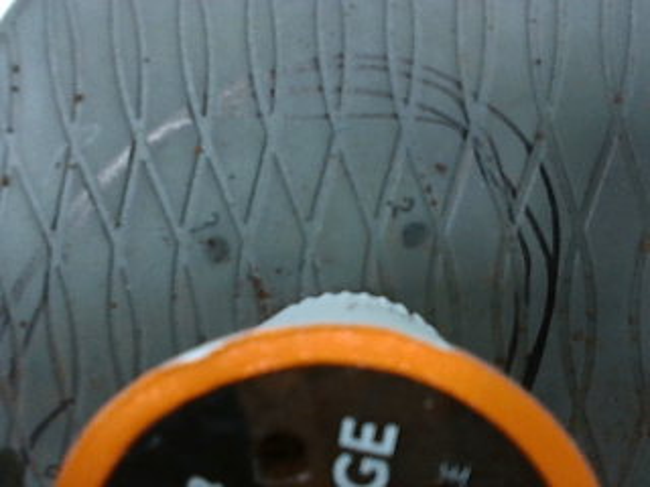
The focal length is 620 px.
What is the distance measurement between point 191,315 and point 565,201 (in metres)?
0.059

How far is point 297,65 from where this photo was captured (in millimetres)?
91

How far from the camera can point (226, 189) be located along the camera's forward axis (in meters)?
0.095

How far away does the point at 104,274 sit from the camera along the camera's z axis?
0.098 meters

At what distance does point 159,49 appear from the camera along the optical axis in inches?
3.64

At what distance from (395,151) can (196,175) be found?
30 millimetres

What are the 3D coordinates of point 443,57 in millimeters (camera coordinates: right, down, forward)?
(15, -26, 89)

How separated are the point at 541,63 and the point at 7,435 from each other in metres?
0.102

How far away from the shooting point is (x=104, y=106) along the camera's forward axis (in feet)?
0.309

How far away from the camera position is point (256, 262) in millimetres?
96

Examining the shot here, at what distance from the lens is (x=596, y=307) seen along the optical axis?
0.092 meters

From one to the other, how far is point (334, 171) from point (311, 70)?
0.015 metres

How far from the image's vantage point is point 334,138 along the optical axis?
9.2cm

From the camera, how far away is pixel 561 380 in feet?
0.308

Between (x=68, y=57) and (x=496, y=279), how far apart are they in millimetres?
72

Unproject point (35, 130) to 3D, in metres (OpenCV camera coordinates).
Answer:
(-0.046, -0.017, 0.095)

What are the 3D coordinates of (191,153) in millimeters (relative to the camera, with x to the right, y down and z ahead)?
(-22, -14, 94)

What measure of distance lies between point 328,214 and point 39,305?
48 millimetres
